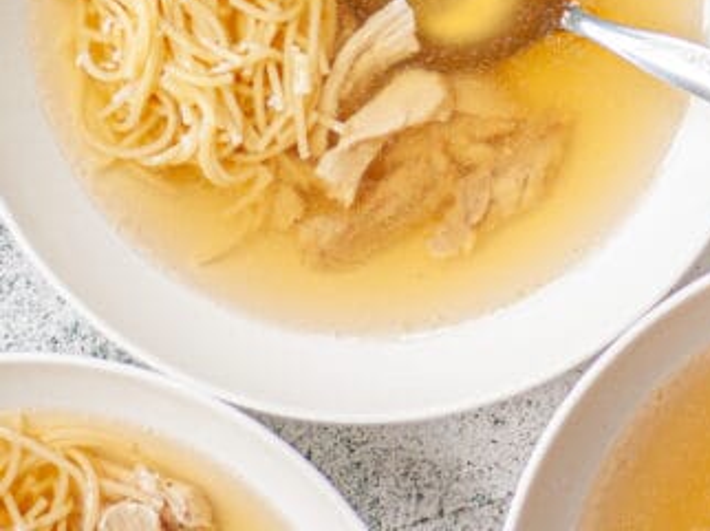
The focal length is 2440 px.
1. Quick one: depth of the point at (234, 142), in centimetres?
59.2 centimetres
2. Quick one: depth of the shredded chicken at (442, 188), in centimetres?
60.0 centimetres
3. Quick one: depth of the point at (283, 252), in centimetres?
59.8 centimetres
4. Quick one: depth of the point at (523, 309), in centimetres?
59.7 centimetres
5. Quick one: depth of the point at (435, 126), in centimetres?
60.1 centimetres
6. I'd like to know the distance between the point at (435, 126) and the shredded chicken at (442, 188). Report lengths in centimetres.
1.5 centimetres
